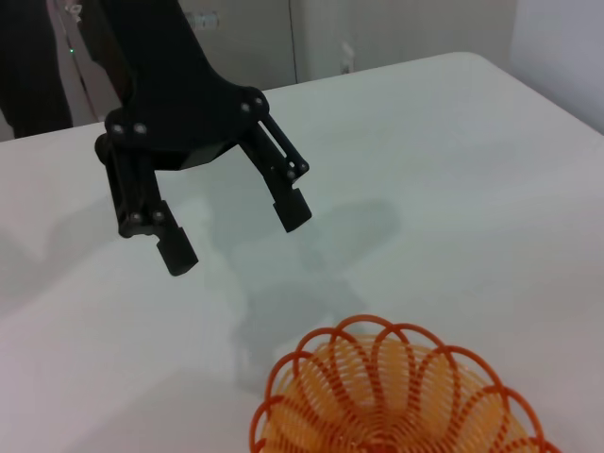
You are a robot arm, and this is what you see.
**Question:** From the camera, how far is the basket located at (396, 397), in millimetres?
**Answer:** About 310 millimetres.

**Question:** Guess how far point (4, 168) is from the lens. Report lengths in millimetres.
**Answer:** About 571 millimetres.

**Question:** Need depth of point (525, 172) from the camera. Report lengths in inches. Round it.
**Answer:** About 21 inches.

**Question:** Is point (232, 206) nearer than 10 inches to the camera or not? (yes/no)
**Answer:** No.

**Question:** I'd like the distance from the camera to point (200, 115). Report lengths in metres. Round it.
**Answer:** About 0.24 metres.

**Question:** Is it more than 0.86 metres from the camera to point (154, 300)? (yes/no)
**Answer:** No.

